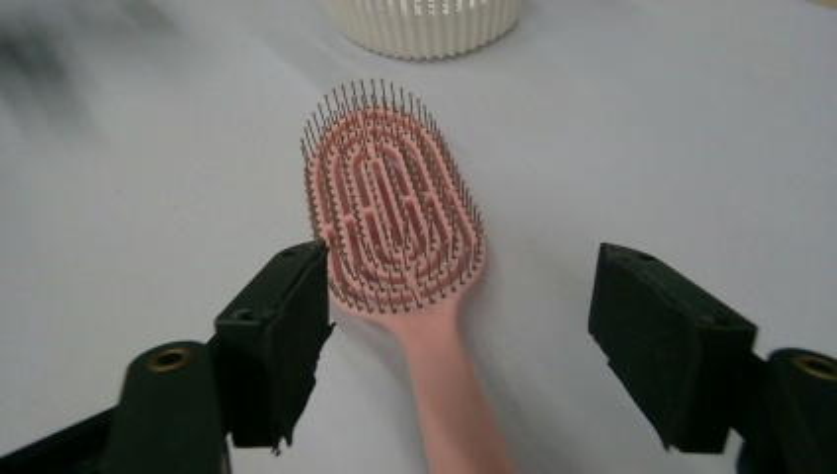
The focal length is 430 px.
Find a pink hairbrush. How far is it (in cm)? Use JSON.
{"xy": [395, 222], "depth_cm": 19.1}
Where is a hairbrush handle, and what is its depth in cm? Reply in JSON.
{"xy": [466, 449], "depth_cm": 13.5}
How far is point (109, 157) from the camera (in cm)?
25.5
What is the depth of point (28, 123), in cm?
28.1
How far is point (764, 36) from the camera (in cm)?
25.5
